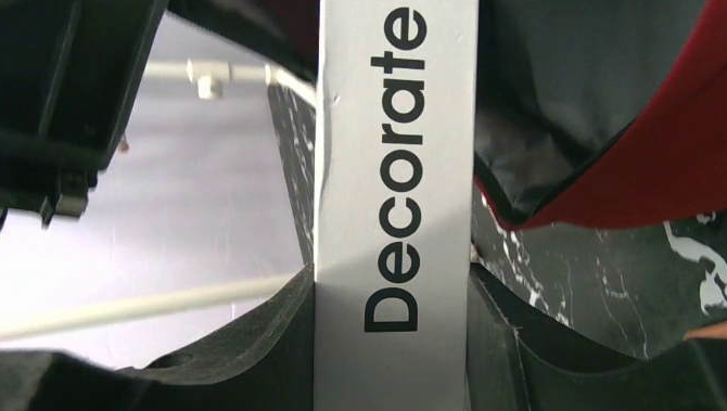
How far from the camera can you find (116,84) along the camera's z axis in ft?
0.589

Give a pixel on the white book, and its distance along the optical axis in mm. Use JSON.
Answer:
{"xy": [398, 112], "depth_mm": 123}

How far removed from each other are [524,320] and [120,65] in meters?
0.164

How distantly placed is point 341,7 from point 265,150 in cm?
93.2

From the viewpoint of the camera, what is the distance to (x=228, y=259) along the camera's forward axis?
911 millimetres

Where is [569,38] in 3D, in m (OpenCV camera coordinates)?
(0.143, -0.116, 0.317)

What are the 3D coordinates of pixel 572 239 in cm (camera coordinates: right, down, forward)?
(15.3, 2.5, 33.2)

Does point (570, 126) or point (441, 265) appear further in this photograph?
point (570, 126)

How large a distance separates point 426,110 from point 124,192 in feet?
2.936

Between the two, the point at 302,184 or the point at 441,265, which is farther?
the point at 302,184

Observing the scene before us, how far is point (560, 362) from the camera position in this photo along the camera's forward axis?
2.65 inches

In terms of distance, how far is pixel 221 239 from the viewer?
922 millimetres

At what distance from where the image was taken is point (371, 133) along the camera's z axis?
12.3 cm

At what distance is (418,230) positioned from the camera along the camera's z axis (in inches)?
4.91

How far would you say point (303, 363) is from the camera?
0.109 metres

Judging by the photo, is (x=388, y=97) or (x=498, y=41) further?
(x=498, y=41)

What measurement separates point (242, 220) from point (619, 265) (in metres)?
0.768

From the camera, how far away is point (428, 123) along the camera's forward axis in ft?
0.407
